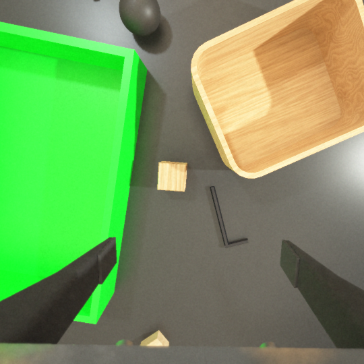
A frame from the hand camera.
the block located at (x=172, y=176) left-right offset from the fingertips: left 3 cm
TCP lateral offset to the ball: left 6 cm
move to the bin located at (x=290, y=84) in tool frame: right 11 cm, up 13 cm, forward 17 cm
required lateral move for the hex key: right
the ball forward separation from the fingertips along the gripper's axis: 14 cm
